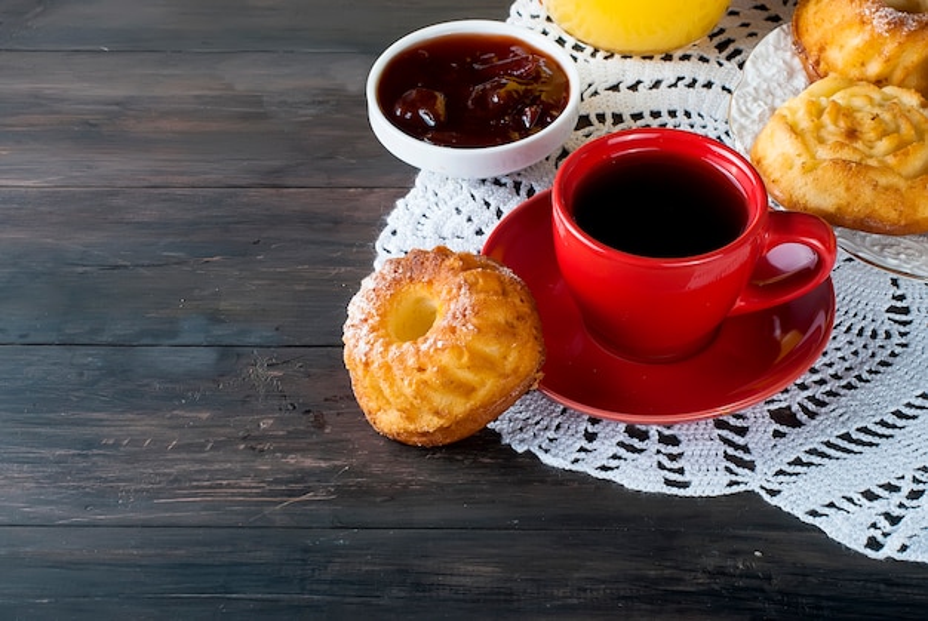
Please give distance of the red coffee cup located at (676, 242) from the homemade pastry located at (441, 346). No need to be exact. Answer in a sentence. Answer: The vector from the red coffee cup located at (676, 242) to the homemade pastry located at (441, 346) has a length of 97 mm.
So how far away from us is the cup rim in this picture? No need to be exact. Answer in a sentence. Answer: The distance from the camera to the cup rim is 596 mm.
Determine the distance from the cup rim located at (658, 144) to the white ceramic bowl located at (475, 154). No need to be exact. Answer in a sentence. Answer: Going straight from the cup rim located at (658, 144) to the white ceramic bowl located at (475, 154) covers 101 mm.
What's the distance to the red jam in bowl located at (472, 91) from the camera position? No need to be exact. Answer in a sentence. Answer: Relative to the camera, the red jam in bowl located at (472, 91) sits at a depth of 697 mm.
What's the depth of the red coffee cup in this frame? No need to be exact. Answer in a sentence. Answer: Relative to the camera, the red coffee cup sits at a depth of 585 mm.
